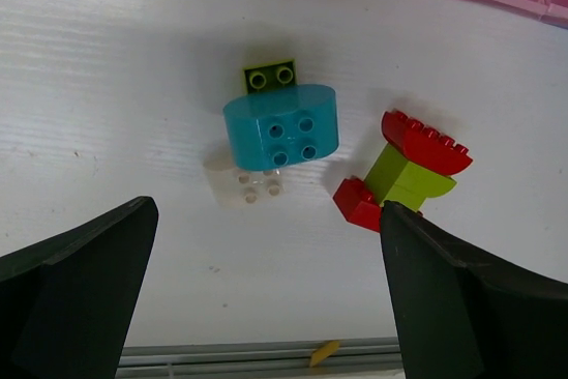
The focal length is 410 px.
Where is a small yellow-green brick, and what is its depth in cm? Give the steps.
Location: (270, 77)
Opposite edges: (245, 82), (294, 73)
Span in the image = √((294 - 245)² + (82 - 73)²) = 50 px
Physical span ≈ 2.9 cm
Distance from the camera = focal length · physical span / span in the image = 410 · 2.9 / 50 = 23.8 cm
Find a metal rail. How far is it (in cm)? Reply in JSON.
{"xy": [259, 356], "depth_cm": 37.3}
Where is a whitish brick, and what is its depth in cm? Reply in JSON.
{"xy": [246, 182], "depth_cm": 26.2}
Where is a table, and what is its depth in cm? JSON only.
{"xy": [269, 303], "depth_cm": 34.4}
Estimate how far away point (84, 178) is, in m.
0.259
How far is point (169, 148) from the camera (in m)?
0.262
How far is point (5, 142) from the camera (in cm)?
23.8
